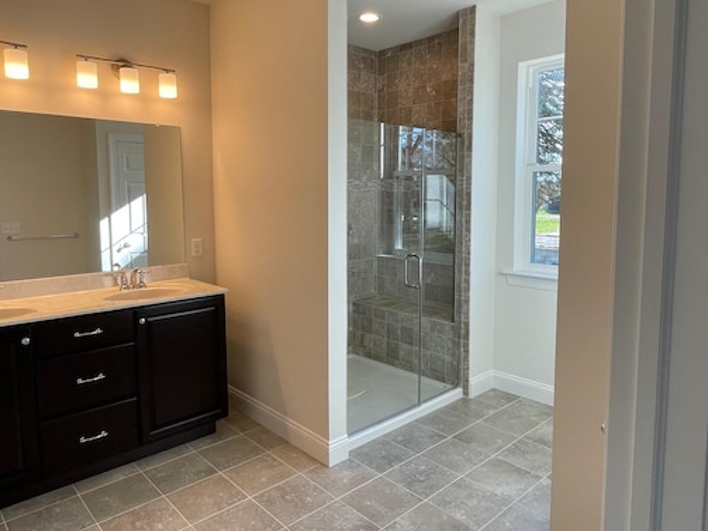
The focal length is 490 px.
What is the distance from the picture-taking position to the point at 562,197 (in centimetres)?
165

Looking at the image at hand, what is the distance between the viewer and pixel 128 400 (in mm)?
2707

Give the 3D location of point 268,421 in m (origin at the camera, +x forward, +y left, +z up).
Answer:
(3.21, 0.55, -1.00)

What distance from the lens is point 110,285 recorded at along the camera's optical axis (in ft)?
10.2

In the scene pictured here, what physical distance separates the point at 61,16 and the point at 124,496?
263cm

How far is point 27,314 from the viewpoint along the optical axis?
7.96ft

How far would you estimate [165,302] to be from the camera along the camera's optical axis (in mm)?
2784

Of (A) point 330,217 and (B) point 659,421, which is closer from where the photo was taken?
(B) point 659,421

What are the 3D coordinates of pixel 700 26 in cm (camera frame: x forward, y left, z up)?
(49, -36, 25)

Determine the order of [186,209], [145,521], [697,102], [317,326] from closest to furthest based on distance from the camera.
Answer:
[697,102] < [145,521] < [317,326] < [186,209]

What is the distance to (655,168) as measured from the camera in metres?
0.53

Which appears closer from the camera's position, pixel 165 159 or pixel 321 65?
pixel 321 65

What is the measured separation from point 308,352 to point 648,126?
8.08ft

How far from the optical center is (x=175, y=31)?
10.4 ft

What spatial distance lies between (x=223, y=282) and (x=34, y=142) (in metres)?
1.42

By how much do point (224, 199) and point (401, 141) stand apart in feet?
4.68

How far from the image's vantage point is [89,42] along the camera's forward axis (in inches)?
112

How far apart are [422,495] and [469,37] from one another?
9.43 feet

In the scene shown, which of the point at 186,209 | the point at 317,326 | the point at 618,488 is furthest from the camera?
the point at 186,209

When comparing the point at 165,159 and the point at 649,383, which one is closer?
the point at 649,383

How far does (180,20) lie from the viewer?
3.18m

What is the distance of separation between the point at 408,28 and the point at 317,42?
1520 mm

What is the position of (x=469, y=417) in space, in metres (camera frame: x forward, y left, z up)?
(3.34, -0.78, -1.02)
